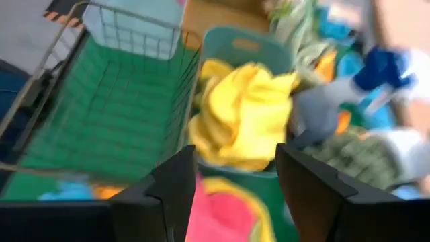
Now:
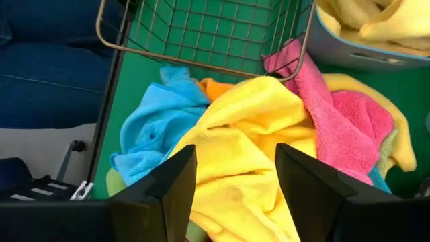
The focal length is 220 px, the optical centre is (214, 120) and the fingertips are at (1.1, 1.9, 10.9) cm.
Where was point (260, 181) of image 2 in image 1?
out of view
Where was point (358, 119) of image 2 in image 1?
[228, 218]
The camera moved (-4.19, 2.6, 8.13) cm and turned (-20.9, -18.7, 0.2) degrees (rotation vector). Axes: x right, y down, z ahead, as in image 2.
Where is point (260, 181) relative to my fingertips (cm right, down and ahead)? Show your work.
In image 1: out of view, so can't triangulate
Estimated depth ≈ 19.8 cm
Right of the camera = (x − centre x) × depth ÷ focal length = (260 − 214) × 19.8 ÷ 220 = 4.1 cm
Down from the camera = (y − centre y) × depth ÷ focal length = (181 − 120) × 19.8 ÷ 220 = 5.5 cm
Offset = (right, down, depth) − fingertips = (4.1, 5.5, 19.8) − (1.1, 1.9, 10.9) = (3.0, 3.6, 8.9) cm
Between the fingers? no
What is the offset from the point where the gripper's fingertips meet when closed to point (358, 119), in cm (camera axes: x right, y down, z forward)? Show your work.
In image 1: (228, 218)
Lens distortion: small
Corrected for the turn = (228, 218) rotated by (20.9, 18.7, -0.2) degrees = (301, 135)
Parallax in x = 301 − 358 = -57 px
Pixels from centre = 301 − 214 = 87 px
Depth = (focal length × move right − pixels from centre × move ahead) ÷ parallax = (220 × (-4.19) − 87 × 8.13) ÷ (-57) = (-921.8 − 707.31) ÷ (-57) = -1629.11 ÷ (-57) = 28.6 cm
Right of the camera ≈ 18.9 cm
Down from the camera ≈ -0.2 cm
Offset = (right, down, depth) − fingertips = (18.9, -0.2, 28.6) − (1.1, 1.9, 10.9) = (17.8, -2.1, 17.7) cm
Between the fingers? no
